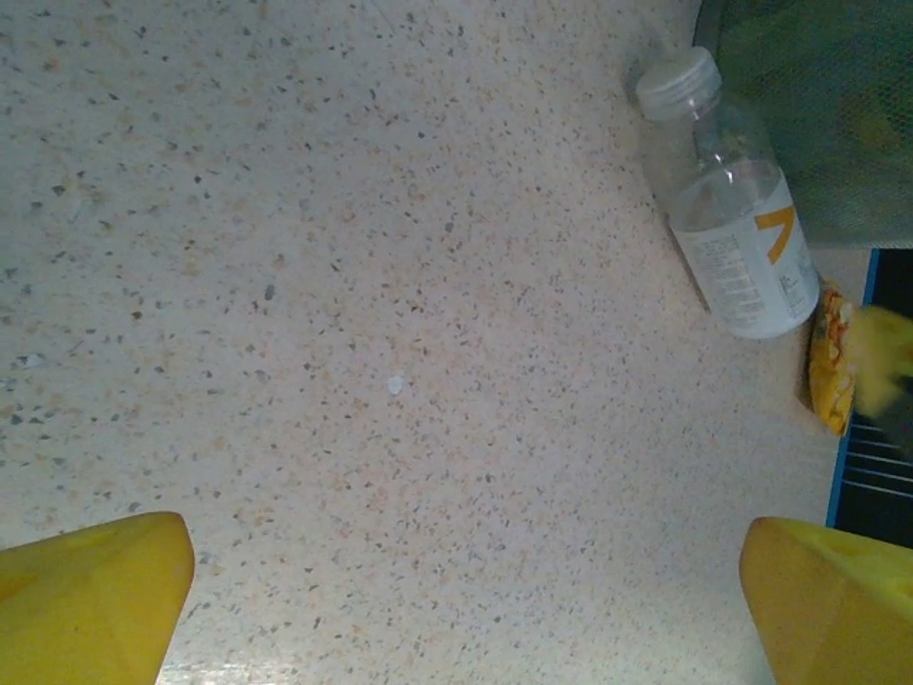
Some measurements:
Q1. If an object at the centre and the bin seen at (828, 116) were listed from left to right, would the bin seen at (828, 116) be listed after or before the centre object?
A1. after

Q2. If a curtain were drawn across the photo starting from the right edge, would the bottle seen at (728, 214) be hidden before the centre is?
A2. yes

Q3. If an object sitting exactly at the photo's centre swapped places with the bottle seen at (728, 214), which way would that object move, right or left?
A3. right

